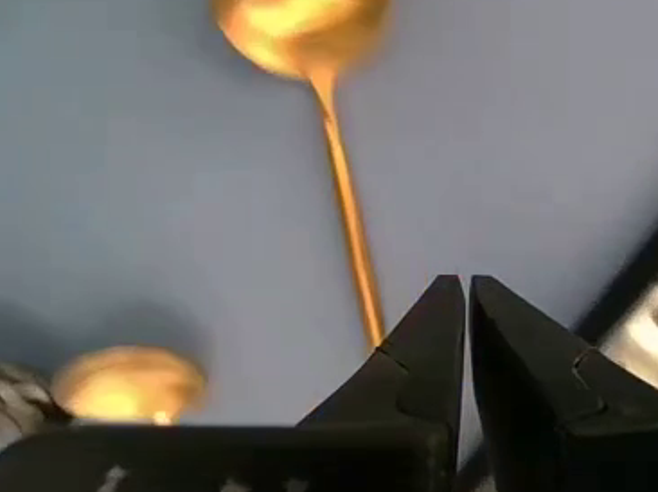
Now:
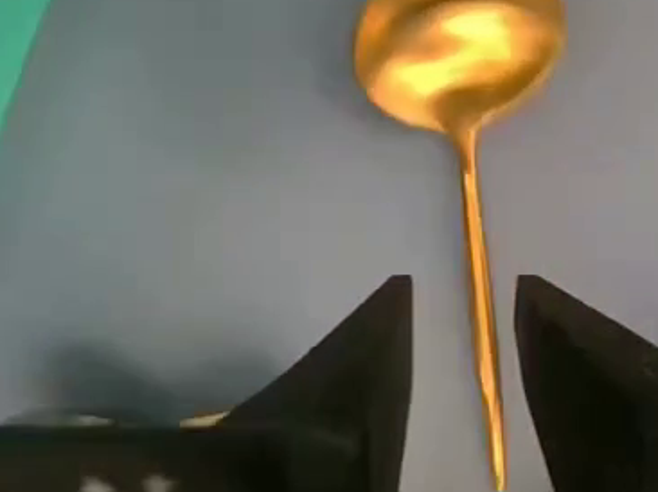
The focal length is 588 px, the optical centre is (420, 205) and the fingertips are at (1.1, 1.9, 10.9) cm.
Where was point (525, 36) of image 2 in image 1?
out of view
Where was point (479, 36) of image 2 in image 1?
out of view
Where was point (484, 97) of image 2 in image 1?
[332, 40]
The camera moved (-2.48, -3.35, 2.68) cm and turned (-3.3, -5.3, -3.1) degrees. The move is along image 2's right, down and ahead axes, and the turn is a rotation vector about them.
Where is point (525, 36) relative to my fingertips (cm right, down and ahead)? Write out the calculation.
Same point in image 1: out of view, so can't triangulate
Depth: about 13.7 cm
Right of the camera = (x - centre x) * depth / focal length = (525 - 420) * 13.7 / 588 = 2.4 cm
Down from the camera = (y - centre y) * depth / focal length = (36 - 205) * 13.7 / 588 = -3.9 cm
Offset = (right, down, depth) - fingertips = (2.4, -3.9, 13.7) - (1.1, 1.9, 10.9) = (1.3, -5.8, 2.8) cm
Between the fingers? no
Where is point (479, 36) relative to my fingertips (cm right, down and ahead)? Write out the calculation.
Same point in image 1: out of view, so can't triangulate
Depth: about 13.6 cm
Right of the camera = (x - centre x) * depth / focal length = (479 - 420) * 13.6 / 588 = 1.4 cm
Down from the camera = (y - centre y) * depth / focal length = (36 - 205) * 13.6 / 588 = -3.9 cm
Offset = (right, down, depth) - fingertips = (1.4, -3.9, 13.6) - (1.1, 1.9, 10.9) = (0.3, -5.8, 2.7) cm
Between the fingers? no
